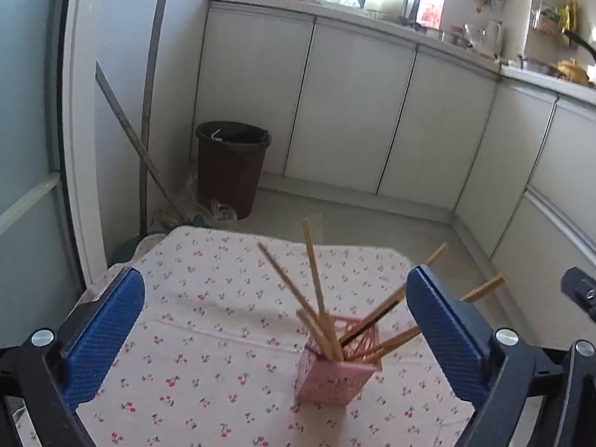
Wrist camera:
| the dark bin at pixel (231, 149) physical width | 21.4 centimetres |
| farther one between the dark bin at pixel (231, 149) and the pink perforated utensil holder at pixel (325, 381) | the dark bin |
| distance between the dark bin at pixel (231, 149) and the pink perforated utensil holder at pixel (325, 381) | 78.7 centimetres |
